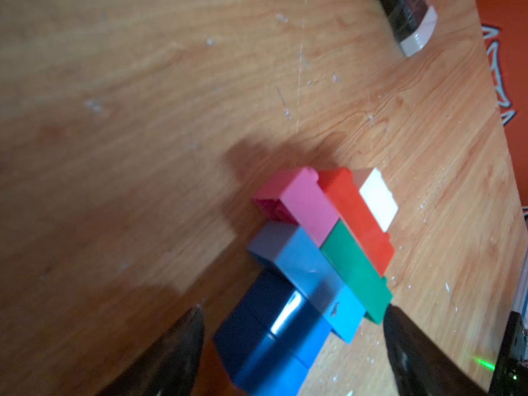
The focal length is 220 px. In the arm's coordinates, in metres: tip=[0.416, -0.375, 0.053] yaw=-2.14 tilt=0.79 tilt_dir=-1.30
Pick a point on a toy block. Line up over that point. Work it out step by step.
Toy block: pixel (327, 233)
Where the gripper would land: (291, 316)
Error right in the image: about 0.019 m
Error up in the image: about 0.033 m
Image right, in the arm's axes = (cos(yaw), sin(yaw)) = (cos(-2.14), sin(-2.14)) = (-0.539, -0.842)
Image up, in the arm's axes = (-sin(yaw), cos(yaw)) = (0.842, -0.539)
Move = error right * image right + error up * image up = 0.019 * (-0.539, -0.842) + 0.033 * (0.842, -0.539) = (0.018, -0.034) m
Target = tip + move = (0.416, -0.375) + (0.018, -0.034) = (0.434, -0.409) m
Distance to move = sqrt(0.018^2 + (-0.034)^2) = 0.038 m
Lined up already (within 0.02 m)? 0.038 >= 0.02, so no
